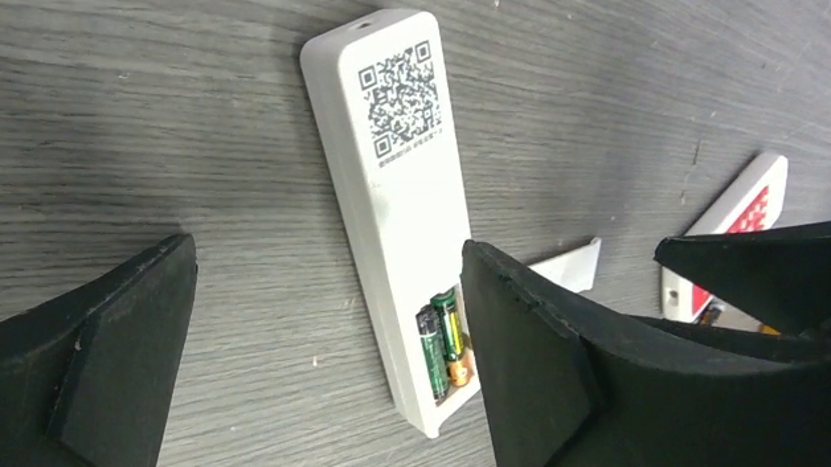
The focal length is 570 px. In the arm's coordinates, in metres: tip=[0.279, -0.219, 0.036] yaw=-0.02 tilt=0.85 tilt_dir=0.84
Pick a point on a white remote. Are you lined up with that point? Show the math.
White remote: at (391, 196)
Going straight down, the gripper lands at: (276, 229)
Gap right in the picture ≈ 0.025 m
Gap up in the picture ≈ 0.010 m
Picture right, in the arm's axes = (cos(yaw), sin(yaw)) = (cos(-0.02), sin(-0.02)) = (1.000, -0.020)
Picture up, in the arm's axes = (-sin(yaw), cos(yaw)) = (0.020, 1.000)
Move = gap right * picture right + gap up * picture up = 0.025 * (1.000, -0.020) + 0.010 * (0.020, 1.000) = (0.025, 0.009) m
Target = tip + move = (0.279, -0.219) + (0.025, 0.009) = (0.304, -0.210) m
Distance to move = sqrt(0.025^2 + 0.009^2) = 0.027 m
Lined up (within 0.02 m)? 0.027 >= 0.02, so no
